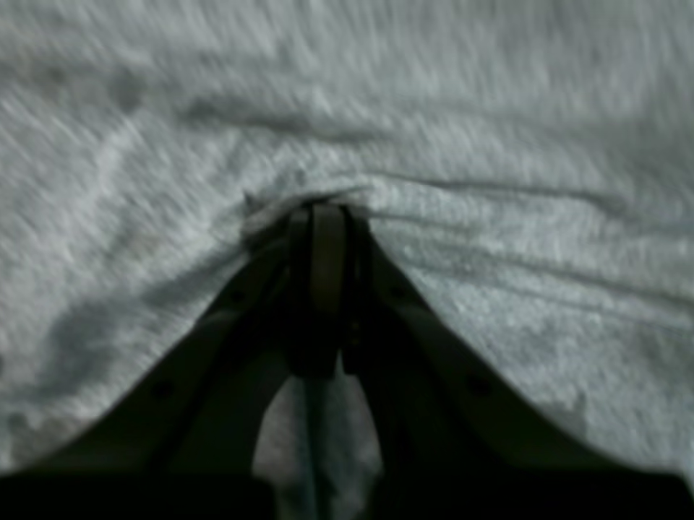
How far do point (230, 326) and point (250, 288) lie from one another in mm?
14

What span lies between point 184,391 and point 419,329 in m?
0.044

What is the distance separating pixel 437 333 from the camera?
0.254ft

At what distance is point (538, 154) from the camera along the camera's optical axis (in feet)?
0.375

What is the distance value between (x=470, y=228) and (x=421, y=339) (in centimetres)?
5.5

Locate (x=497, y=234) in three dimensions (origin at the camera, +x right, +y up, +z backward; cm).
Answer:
(4.4, 0.8, -12.0)

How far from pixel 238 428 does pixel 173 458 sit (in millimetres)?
20

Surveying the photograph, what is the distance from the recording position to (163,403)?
0.059 metres

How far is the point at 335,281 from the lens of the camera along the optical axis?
0.313ft

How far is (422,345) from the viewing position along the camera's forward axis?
0.074 m

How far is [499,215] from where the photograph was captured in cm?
11.8

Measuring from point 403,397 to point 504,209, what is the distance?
69mm

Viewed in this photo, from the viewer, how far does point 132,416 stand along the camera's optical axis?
56 mm

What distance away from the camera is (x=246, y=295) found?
3.43 inches

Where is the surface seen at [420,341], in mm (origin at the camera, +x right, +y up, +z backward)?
(14, -15, -75)

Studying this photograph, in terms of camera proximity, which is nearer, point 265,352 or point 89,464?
point 89,464

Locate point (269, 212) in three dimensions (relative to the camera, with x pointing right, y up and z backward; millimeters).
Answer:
(-23, 14, -114)

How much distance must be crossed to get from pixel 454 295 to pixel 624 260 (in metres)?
0.052

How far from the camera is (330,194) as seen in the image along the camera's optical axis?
114 mm

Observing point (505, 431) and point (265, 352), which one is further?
point (265, 352)
